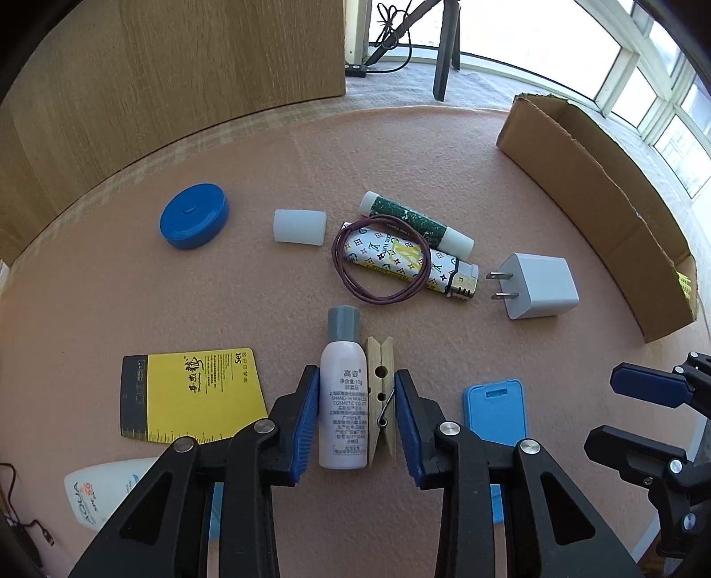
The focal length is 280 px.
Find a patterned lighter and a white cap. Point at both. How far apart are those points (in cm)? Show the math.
Patterned lighter: pixel (405, 262), depth ≈ 14.8 cm
White cap: pixel (299, 227), depth ≈ 15.4 cm
Difference across the image ≈ 6.4 cm
Depth difference = 15.4 - 14.8 = 0.6 cm
Straight-line distance = √(difference across the image² + depth difference²) = √(6.4² + 0.6²) = 6.4 cm
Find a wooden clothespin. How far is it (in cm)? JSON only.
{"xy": [382, 400], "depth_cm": 11.7}
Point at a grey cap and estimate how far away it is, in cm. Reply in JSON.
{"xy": [344, 324], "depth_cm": 12.6}
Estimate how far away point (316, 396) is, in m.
0.105
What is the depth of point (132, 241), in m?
0.159
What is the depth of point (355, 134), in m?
0.211
